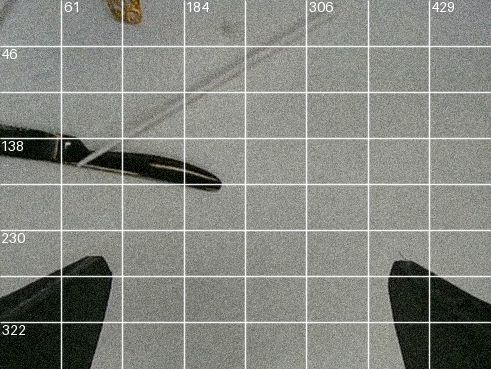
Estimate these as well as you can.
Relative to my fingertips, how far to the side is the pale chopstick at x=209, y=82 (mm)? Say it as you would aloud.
thirty-eight millimetres to the left
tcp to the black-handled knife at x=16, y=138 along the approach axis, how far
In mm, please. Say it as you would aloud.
one hundred forty-nine millimetres
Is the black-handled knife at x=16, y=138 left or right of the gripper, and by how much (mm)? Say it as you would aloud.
one hundred fifty millimetres to the left
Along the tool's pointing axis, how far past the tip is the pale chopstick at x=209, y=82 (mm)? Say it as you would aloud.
two hundred twenty millimetres
